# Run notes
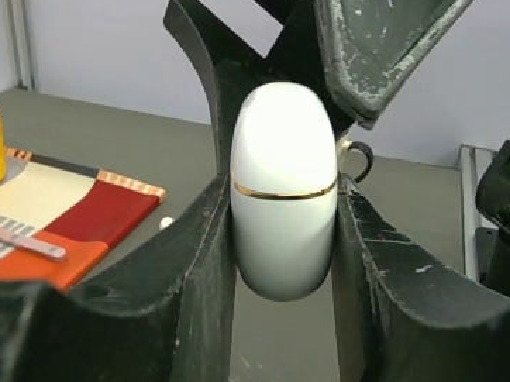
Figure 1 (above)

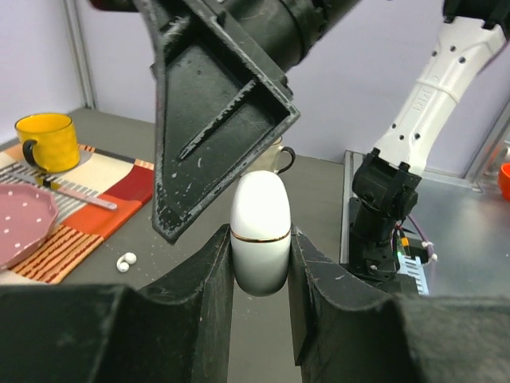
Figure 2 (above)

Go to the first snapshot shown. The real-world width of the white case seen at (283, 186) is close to 0.8 in.
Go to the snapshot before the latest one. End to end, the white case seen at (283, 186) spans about 1.8 in.
